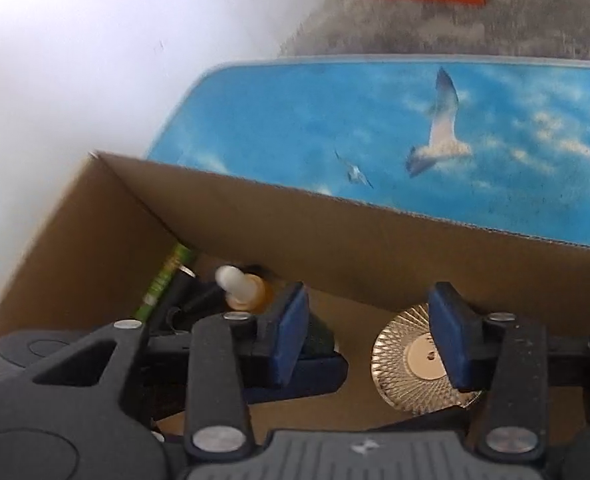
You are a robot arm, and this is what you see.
depth of the cardboard box near x=358, y=230
In cm, please. Digits only. 22.5
depth of point x=326, y=205
In cm, please. Digits only. 22.1
So how far away from us is point x=2, y=132 in this picture? In cm, please. Digits only. 79.5
If I'm looking through this camera, how far away is point x=289, y=411? In cm, please. Digits only. 29.1
Estimate the distance from the camera to point x=310, y=24. In cm, please. Digits only. 133.0
In this picture, how far from the camera is point x=62, y=174? In cm, please. Digits only. 92.1
Length of the straight line joining the cardboard box near x=358, y=230 and point x=2, y=132? In cm, please. Digits only. 83.3
